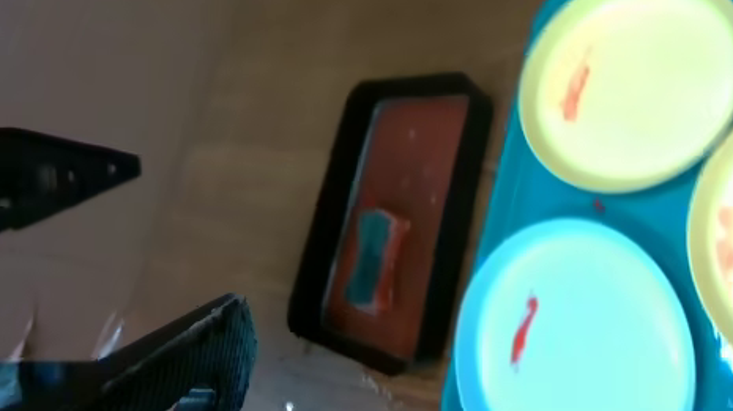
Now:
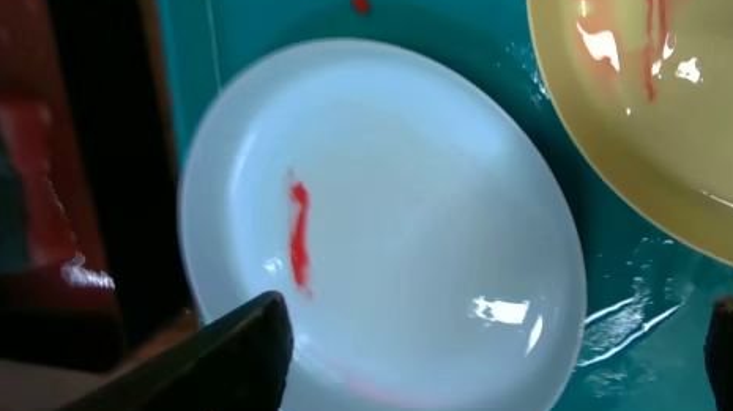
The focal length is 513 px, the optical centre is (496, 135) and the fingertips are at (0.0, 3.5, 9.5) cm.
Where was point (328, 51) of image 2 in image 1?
[574, 225]
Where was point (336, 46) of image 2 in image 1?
[579, 223]
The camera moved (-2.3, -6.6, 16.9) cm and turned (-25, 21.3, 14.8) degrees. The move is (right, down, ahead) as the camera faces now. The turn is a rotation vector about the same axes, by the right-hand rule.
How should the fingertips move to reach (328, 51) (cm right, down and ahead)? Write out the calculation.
In image 1: (574, 225)
Lens distortion: small
Without the rotation = (574, 225) rotated by (25, -21.3, -14.8) degrees = (370, -1)
Disparity in y = -1 - 51 = -52 px
Pixels from centre = -1 - 135 = -136 px
Depth = (focal length · move down - pixels from centre · move ahead) / disparity = (513 · (-6.6) - (-136) · 16.9) / (-52) = (-3385.8 - (-2298.4)) / (-52) = -1087.4 / (-52) = 20.9 cm
Right of the camera = (x - centre x) · depth / focal length = (328 - 496) · 20.9 / 513 = -6.8 cm
Down from the camera = (y - centre y) · depth / focal length = (51 - 135) · 20.9 / 513 = -3.4 cm
Offset = (right, down, depth) - fingertips = (-6.8, -3.4, 20.9) - (0.0, 3.5, 9.5) = (-6.8, -6.9, 11.4) cm
Is that point where the fingertips would close? no
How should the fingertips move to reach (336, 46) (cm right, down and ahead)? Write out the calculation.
In image 1: (579, 223)
Lens distortion: small
Without the rotation = (579, 223) rotated by (25, -21.3, -14.8) degrees = (375, -5)
Disparity in y = -5 - 46 = -51 px
Pixels from centre = -5 - 135 = -140 px
Depth = (focal length · move down - pixels from centre · move ahead) / disparity = (513 · (-6.6) - (-140) · 16.9) / (-51) = (-3385.8 - (-2366)) / (-51) = -1019.8 / (-51) = 20.0 cm
Right of the camera = (x - centre x) · depth / focal length = (336 - 496) · 20.0 / 513 = -6.2 cm
Down from the camera = (y - centre y) · depth / focal length = (46 - 135) · 20.0 / 513 = -3.5 cm
Offset = (right, down, depth) - fingertips = (-6.2, -3.5, 20.0) - (0.0, 3.5, 9.5) = (-6.2, -7.0, 10.5) cm
Is that point where the fingertips would close? no
